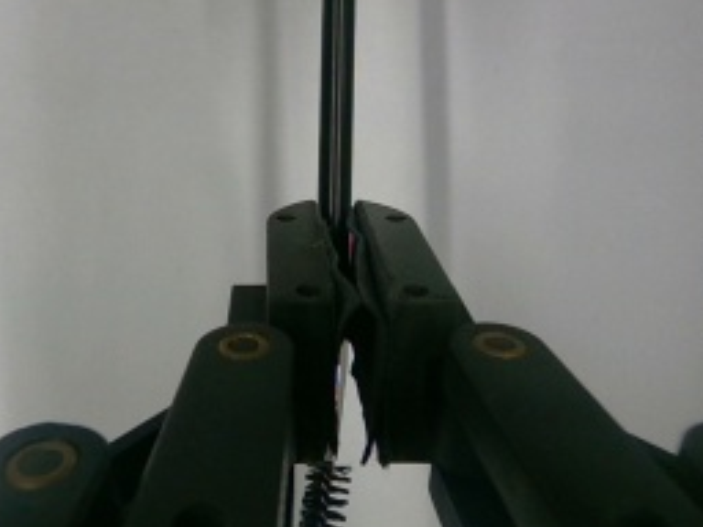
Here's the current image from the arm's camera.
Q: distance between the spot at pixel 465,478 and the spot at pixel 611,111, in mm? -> It's about 124 millimeters.
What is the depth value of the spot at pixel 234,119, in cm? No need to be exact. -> Approximately 16 centimeters.
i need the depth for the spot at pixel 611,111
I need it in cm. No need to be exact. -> About 17 centimeters from the camera.
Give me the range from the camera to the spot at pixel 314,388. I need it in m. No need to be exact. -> Maybe 0.08 meters.
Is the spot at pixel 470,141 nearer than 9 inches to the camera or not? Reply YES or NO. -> YES.
